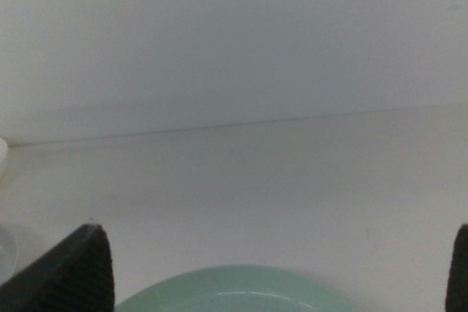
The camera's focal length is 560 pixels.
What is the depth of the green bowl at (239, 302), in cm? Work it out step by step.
Actual size ≈ 14.8 cm
Edges: (122, 302), (346, 302)
Size in pixels = 346 − 122 = 224 px
Distance = focal length × actual size ÷ size in pixels = 560 × 14.8 ÷ 224 = 37.0 cm
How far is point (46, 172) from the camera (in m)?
0.611
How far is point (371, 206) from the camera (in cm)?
47.7
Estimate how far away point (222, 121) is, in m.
0.664
